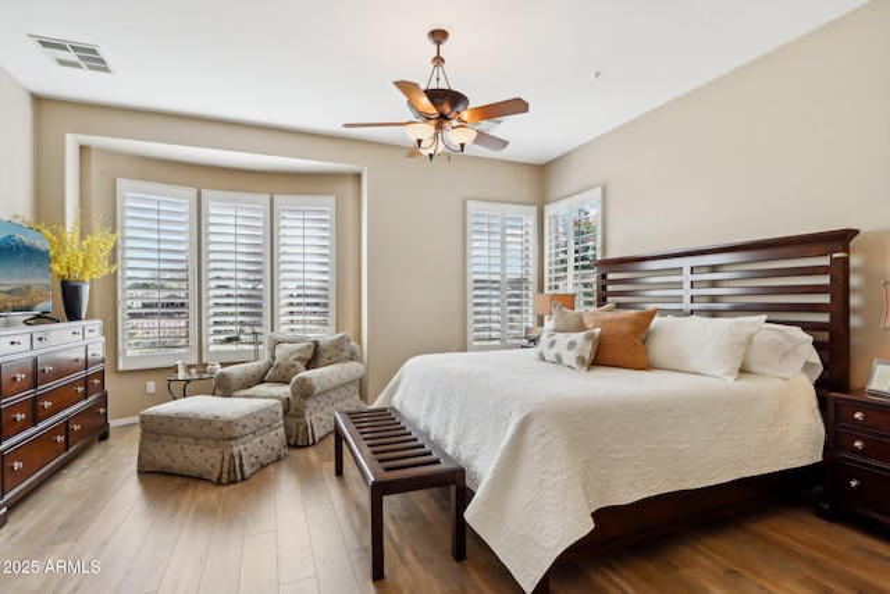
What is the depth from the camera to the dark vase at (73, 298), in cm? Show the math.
Opposite edges: (74, 280), (74, 321)
Real size across the view ~ 32.4 cm
Apparent size = 321 - 280 = 41 px
Focal length ~ 430 px
Depth = focal length * real size / apparent size = 430 * 32.4 / 41 = 339.8 cm
